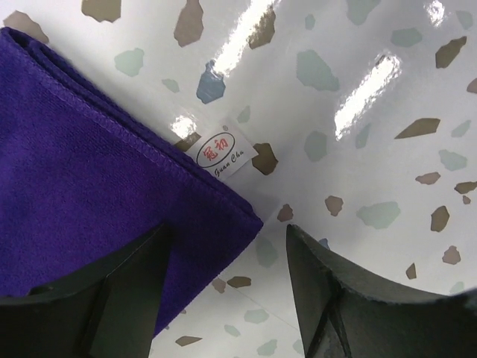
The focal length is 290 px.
> Left of the end effector or right of it, where's the purple towel seen at (90, 179)?
Easy: left.
> In gripper-forward terms, how far away is the small white tag seen at (222, 151) from the tips, in centimeters?
The small white tag seen at (222, 151) is 2.4 centimetres ahead.
> How far is the small white tag seen at (222, 151) displaced sideways from the gripper fingers, in centimeters?
Looks like 0.2 centimetres left.
> How far ahead of the fingertips, in the direction they point, is the purple towel seen at (90, 179), in centimeters?
1.3 centimetres in the pointing direction.
